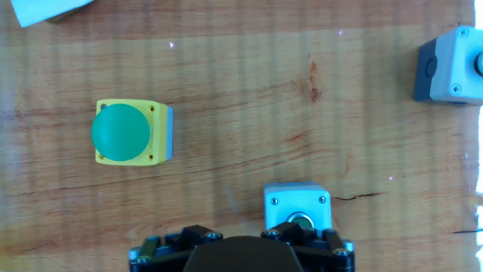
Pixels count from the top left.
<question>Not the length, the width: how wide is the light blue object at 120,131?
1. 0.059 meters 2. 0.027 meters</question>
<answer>1</answer>
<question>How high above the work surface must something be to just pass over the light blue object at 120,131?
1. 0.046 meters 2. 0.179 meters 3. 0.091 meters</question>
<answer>3</answer>
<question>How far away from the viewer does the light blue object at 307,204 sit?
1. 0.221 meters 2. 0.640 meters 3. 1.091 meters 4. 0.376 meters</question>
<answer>4</answer>
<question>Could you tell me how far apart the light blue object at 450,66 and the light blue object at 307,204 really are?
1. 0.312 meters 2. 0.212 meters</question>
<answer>2</answer>
